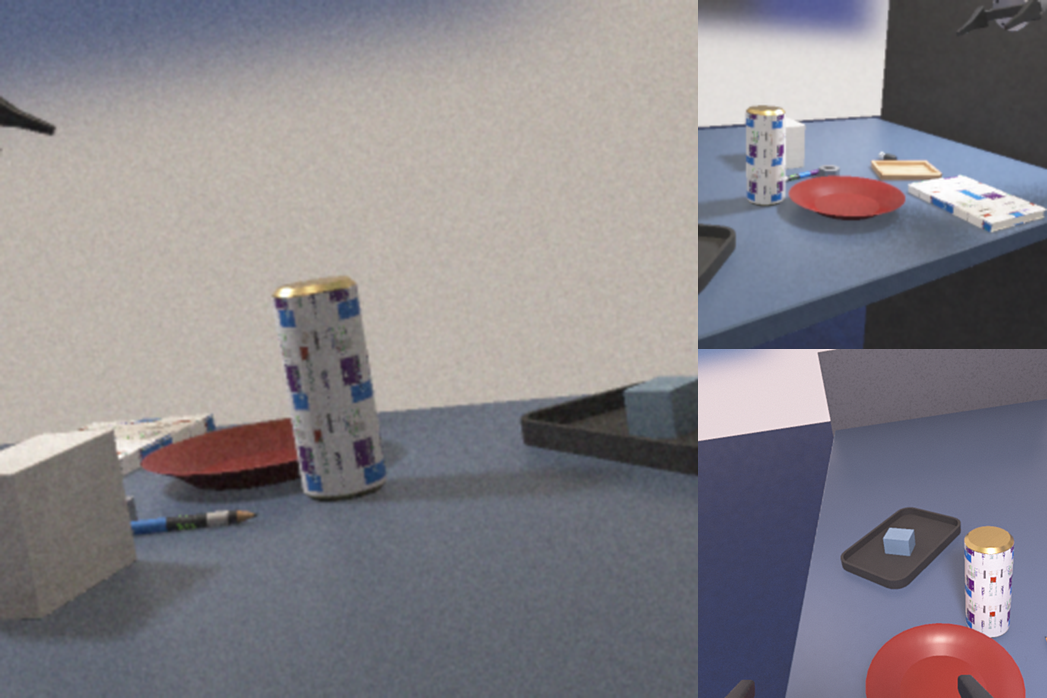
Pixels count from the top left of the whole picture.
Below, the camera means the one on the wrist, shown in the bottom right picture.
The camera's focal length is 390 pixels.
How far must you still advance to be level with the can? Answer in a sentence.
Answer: In the gripper's forward direction, the gap from the tips to the can measures 0.28 metres.
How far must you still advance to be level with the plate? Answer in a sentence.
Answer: In the gripper's forward direction, the gap from the tips to the plate measures 0.29 metres.
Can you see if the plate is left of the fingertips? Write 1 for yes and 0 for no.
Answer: 0
